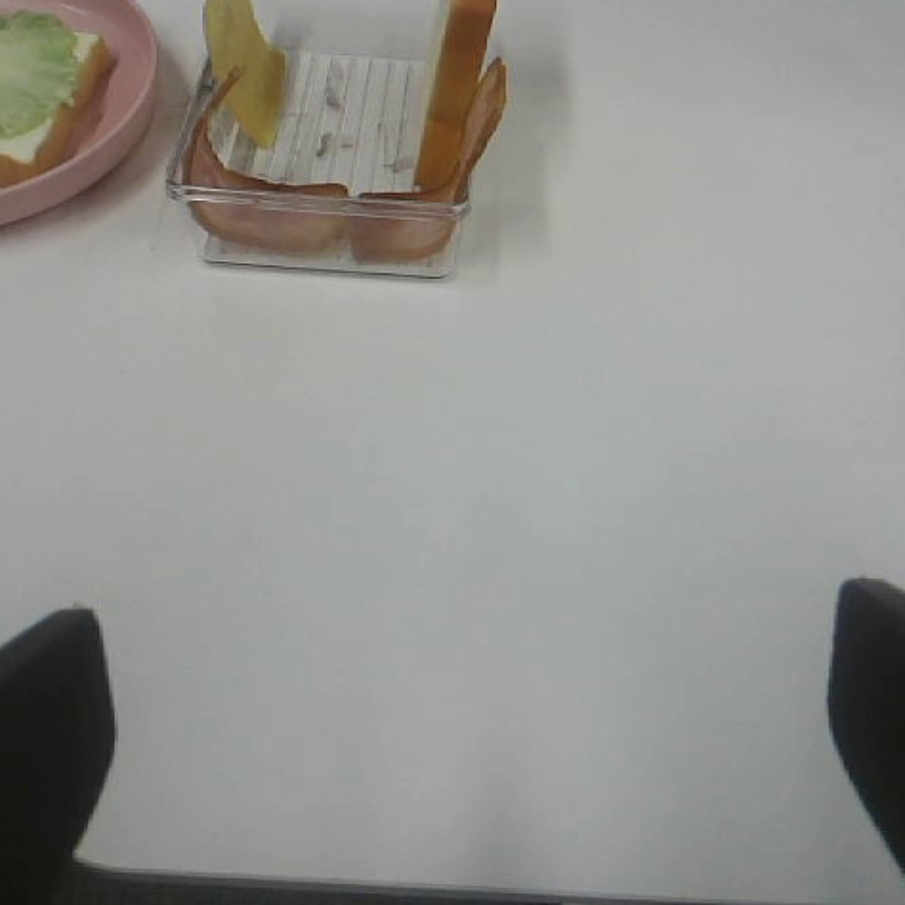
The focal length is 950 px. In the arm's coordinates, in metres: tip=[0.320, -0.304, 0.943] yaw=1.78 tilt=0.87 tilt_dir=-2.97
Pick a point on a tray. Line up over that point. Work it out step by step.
Tray: pixel (323, 207)
Spot straight below the gripper: (406, 832)
Gap right in the image ≈ -0.041 m
Gap up in the image ≈ 0.252 m
Image right, in the arm's axes = (cos(yaw), sin(yaw)) = (cos(1.78), sin(1.78)) = (-0.208, 0.978)
Image up, in the arm's axes = (-sin(yaw), cos(yaw)) = (-0.978, -0.208)
Move = gap right × image right + gap up × image up = -0.041 × (-0.208, 0.978) + 0.252 × (-0.978, -0.208) = (-0.238, -0.093) m
New position = tip + move = (0.320, -0.304) + (-0.238, -0.093) = (0.082, -0.397) m
Distance to move = √((-0.238)² + (-0.093)²) = 0.256 m
Already lined up (within 0.02 m)? 0.256 ≥ 0.02, so no
